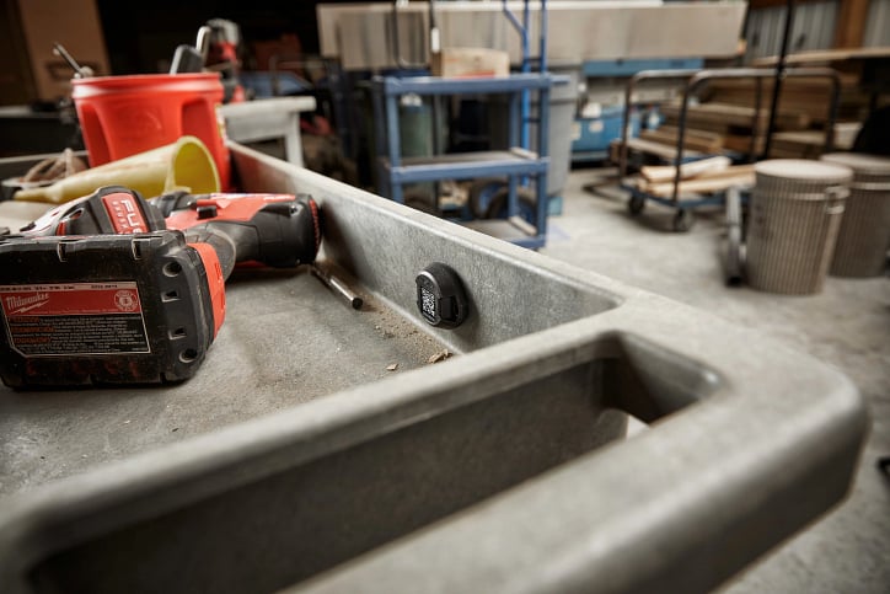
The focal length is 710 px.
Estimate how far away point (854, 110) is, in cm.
496.3
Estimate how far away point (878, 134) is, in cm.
358.8
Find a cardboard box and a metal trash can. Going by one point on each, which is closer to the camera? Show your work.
Cardboard box: pixel (470, 63), depth ≈ 360.9 cm
Metal trash can: pixel (794, 224), depth ≈ 323.0 cm
Depths: 323.0 < 360.9
Closer to the camera: metal trash can
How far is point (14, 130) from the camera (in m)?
4.337
